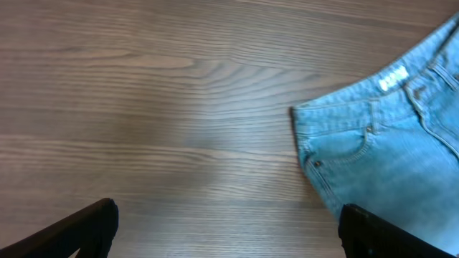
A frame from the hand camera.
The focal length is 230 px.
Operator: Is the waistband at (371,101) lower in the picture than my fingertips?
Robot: no
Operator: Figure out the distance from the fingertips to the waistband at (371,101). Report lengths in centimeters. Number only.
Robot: 34.9
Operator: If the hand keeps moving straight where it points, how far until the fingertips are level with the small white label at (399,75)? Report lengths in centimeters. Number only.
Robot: 29.2
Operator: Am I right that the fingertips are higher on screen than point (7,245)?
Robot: yes
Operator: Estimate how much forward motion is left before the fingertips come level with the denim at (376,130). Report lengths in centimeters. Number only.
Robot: 25.1
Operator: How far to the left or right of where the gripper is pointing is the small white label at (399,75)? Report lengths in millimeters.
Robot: 264 right
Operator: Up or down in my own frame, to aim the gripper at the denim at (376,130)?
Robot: down
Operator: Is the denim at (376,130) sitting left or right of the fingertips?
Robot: right
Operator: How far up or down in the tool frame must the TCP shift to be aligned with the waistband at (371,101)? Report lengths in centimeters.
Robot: 4.5 down
